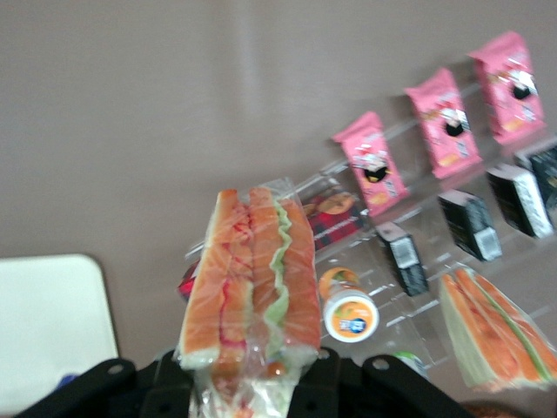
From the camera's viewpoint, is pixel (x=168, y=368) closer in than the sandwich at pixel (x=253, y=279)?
Yes.
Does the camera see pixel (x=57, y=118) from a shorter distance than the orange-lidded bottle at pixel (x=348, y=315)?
No.
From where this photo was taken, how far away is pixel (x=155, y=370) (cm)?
Approx. 10.2 centimeters.
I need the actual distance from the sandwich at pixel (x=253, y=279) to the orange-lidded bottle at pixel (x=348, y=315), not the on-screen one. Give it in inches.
Approx. 9.1 inches.
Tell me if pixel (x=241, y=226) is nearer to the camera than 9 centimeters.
No.
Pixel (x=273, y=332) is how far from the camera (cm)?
Approx. 12.3 centimeters.
